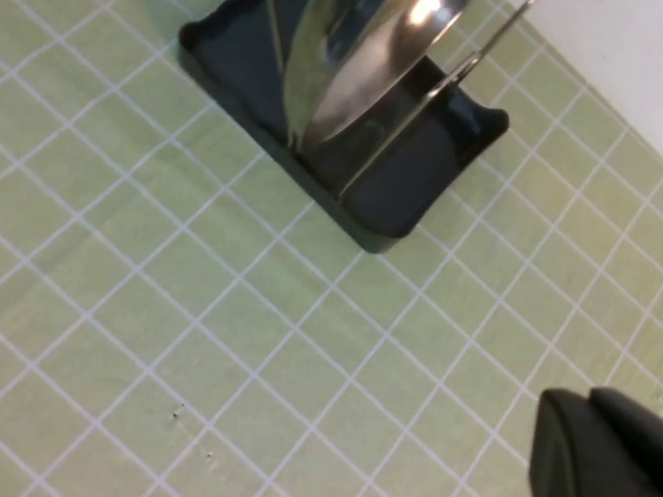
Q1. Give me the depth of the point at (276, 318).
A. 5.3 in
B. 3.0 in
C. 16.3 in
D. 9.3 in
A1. C. 16.3 in

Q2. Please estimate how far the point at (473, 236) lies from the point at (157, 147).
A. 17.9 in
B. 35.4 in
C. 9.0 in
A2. C. 9.0 in

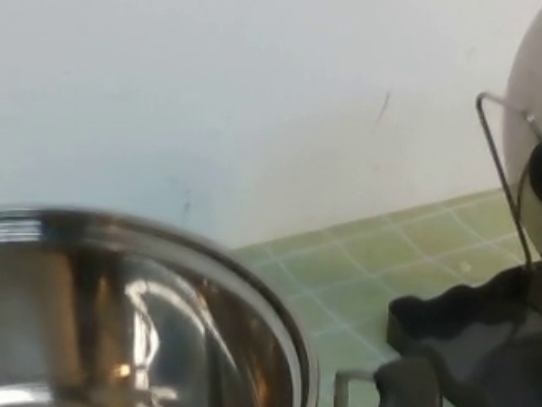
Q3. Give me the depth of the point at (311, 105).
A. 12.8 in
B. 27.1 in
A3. B. 27.1 in

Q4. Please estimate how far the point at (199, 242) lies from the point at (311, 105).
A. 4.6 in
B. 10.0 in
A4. B. 10.0 in

